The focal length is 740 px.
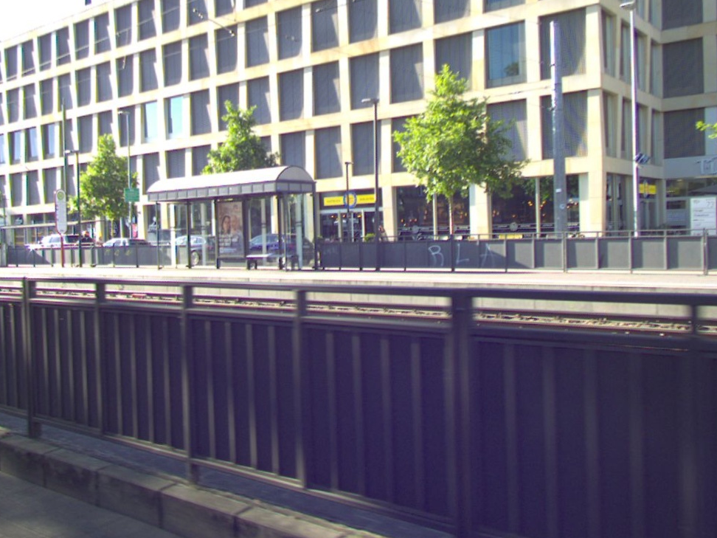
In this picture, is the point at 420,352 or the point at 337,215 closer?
the point at 420,352

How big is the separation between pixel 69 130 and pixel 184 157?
14639 millimetres

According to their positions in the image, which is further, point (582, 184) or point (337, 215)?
point (337, 215)

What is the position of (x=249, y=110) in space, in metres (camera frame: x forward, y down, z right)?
(46.95, -10.02, -7.10)

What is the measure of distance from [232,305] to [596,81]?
2458 cm

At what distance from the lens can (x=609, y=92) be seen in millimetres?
36125

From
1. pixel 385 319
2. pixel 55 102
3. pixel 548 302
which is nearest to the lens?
pixel 385 319

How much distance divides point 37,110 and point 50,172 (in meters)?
5.60

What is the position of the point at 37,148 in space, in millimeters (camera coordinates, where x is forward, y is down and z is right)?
(60807, -10171, -27914)

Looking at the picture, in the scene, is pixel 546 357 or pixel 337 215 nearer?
pixel 546 357

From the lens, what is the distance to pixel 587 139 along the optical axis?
116ft

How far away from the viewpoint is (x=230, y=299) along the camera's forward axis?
16.8 m

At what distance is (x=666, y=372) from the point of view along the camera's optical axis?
542 cm

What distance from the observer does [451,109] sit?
104ft

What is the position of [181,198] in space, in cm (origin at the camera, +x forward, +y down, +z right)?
(2243, -213, -552)

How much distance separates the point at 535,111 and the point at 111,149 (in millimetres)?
25843

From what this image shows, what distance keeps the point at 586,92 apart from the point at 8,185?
51.1 m

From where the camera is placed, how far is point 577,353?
20.2 feet

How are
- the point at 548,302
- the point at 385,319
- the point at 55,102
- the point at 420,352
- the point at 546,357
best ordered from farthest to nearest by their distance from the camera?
the point at 55,102, the point at 548,302, the point at 385,319, the point at 420,352, the point at 546,357

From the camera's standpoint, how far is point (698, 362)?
5750mm

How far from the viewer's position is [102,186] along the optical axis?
44567 millimetres

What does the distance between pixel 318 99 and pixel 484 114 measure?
49.6 ft

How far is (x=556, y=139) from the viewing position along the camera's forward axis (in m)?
36.3
